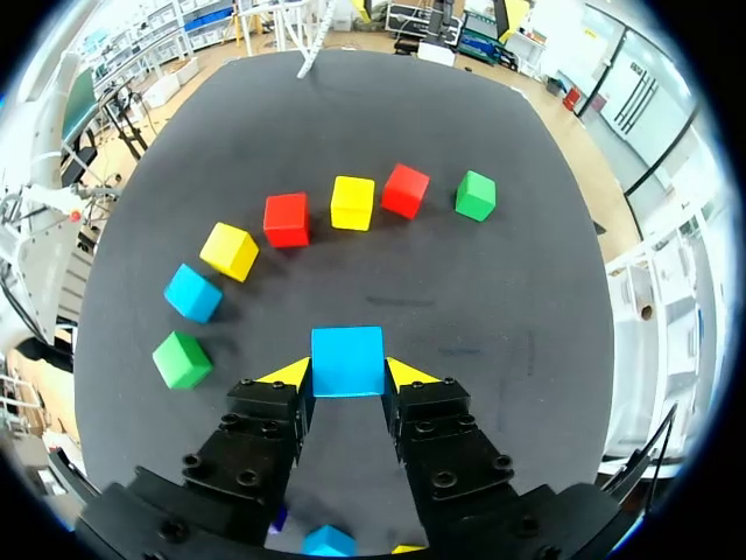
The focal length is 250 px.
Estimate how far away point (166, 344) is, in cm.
13.0
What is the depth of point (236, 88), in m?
0.287
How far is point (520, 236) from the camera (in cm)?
21.0
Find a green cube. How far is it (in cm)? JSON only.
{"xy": [478, 191], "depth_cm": 18.9}
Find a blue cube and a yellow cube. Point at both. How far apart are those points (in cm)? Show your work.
Blue cube: pixel (345, 355), depth ≈ 9.8 cm
Yellow cube: pixel (229, 251), depth ≈ 15.7 cm
Difference across the image ≈ 9.8 cm
Depth difference = 15.7 - 9.8 = 5.9 cm
Distance = √(difference across the image² + depth difference²) = √(9.8² + 5.9²) = 11.4 cm
